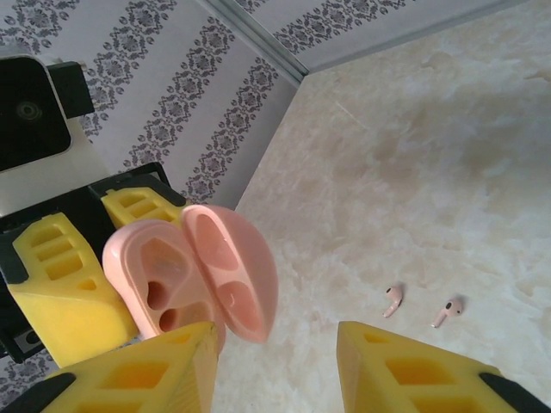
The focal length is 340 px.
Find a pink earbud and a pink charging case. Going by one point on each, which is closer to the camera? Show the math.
Pink earbud: pixel (394, 292), depth ≈ 34.0 cm
Pink charging case: pixel (207, 270), depth ≈ 10.6 cm
Depths: 10.6 < 34.0
Closer to the camera: pink charging case
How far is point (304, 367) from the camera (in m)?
0.40
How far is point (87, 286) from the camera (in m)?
0.10
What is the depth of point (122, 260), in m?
0.09
